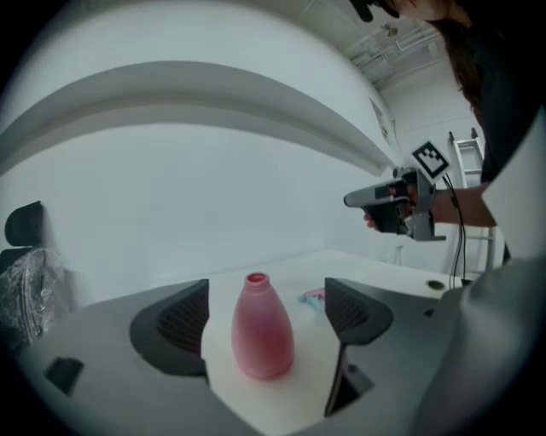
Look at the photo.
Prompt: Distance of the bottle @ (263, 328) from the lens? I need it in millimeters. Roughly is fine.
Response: 99 millimetres

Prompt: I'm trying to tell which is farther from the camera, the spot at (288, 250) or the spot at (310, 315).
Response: the spot at (288, 250)

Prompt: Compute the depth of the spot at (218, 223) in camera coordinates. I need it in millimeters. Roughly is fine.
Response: 428 millimetres

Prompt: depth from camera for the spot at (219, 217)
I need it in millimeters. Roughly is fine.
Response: 429 millimetres

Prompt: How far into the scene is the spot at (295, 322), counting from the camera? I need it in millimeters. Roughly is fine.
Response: 208 millimetres

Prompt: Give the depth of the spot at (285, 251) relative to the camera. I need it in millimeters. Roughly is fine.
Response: 565 millimetres

